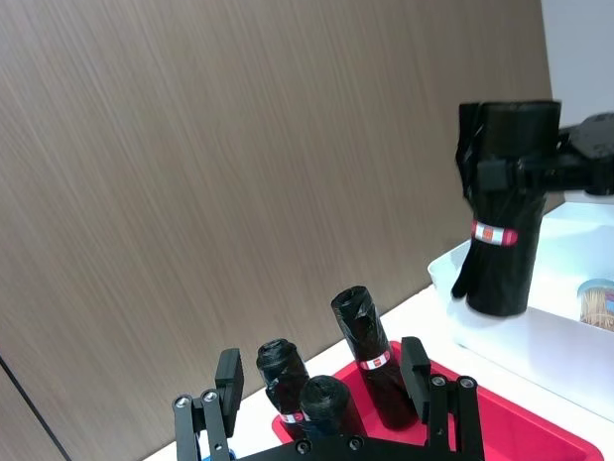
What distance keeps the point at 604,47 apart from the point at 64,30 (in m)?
0.835

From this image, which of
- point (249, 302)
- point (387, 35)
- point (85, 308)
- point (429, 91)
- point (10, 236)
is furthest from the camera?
point (429, 91)

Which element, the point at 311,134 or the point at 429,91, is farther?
the point at 429,91

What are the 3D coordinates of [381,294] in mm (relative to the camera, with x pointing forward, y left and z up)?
(666, -127, -110)

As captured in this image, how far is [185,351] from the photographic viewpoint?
0.529 metres

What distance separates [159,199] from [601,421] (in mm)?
537

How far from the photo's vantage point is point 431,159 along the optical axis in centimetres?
67.5

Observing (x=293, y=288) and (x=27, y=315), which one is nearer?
(x=27, y=315)

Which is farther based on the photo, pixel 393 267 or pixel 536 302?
pixel 393 267

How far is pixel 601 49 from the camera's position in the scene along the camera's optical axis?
2.242ft

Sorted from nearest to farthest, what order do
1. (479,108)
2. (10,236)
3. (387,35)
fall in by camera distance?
1. (479,108)
2. (10,236)
3. (387,35)

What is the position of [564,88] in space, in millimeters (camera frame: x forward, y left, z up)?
(758, -505, 278)

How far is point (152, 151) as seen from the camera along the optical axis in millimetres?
481

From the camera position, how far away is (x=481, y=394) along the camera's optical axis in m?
0.361

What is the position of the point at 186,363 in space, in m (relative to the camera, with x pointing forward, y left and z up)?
(0.531, 0.163, -0.181)

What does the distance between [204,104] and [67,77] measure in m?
0.153

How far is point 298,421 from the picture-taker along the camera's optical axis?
0.376m

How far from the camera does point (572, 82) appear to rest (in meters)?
0.742

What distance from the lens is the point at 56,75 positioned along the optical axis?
16.85 inches

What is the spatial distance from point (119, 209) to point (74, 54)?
0.593 feet

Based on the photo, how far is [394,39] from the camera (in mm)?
611

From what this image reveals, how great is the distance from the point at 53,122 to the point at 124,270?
0.614 ft

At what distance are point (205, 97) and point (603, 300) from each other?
0.530m
